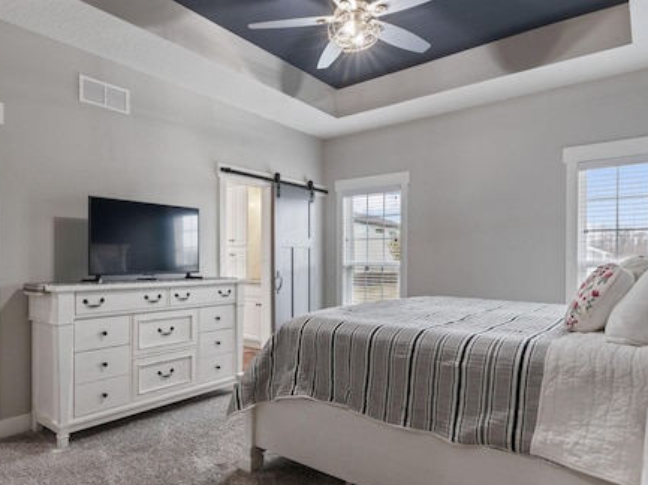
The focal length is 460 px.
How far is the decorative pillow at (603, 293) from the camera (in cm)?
185.9
